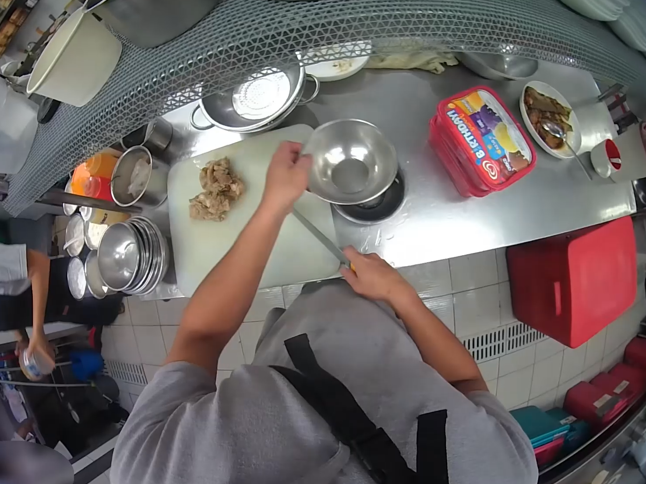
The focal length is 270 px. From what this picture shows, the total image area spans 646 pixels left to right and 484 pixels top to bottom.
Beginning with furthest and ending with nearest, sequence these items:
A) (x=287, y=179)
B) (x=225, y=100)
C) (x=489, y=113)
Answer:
(x=225, y=100) → (x=489, y=113) → (x=287, y=179)

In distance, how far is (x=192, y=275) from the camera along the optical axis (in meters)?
0.583

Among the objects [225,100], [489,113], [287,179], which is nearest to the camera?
[287,179]

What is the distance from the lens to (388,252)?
558 mm

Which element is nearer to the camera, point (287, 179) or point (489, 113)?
point (287, 179)

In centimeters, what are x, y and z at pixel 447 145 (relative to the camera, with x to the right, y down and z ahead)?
(25.1, -19.3, 47.6)

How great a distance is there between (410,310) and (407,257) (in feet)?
0.604

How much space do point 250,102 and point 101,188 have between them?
0.469 meters

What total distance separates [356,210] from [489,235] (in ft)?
1.048

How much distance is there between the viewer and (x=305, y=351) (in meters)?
0.251

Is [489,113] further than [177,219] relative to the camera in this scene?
No

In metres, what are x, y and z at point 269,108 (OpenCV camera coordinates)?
(-0.119, -0.302, 0.547)

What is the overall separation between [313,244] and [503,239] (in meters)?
0.445

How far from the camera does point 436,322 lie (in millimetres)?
391

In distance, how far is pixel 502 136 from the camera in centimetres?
40.9

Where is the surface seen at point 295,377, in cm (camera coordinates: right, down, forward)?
(-2.4, 12.1, 22.0)

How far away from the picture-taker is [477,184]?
0.440 meters

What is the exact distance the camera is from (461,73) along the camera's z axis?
0.563 m

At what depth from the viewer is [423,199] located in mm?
557

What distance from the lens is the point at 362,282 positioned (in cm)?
43.9

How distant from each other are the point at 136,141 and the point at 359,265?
707mm

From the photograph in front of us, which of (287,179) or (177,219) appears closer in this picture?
(287,179)

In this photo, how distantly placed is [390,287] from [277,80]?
507 millimetres
